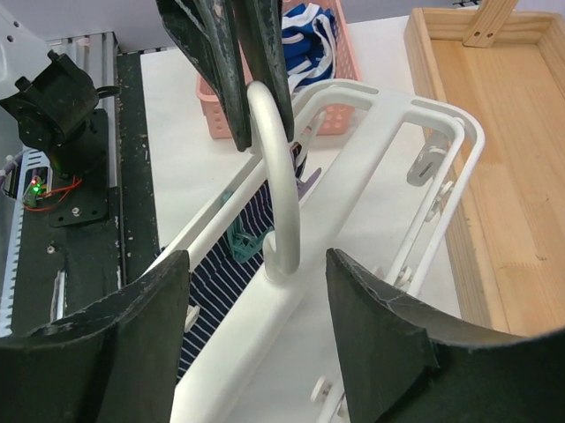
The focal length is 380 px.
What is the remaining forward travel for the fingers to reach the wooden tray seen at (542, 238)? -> 6.9 inches.
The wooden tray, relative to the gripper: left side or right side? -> Right.
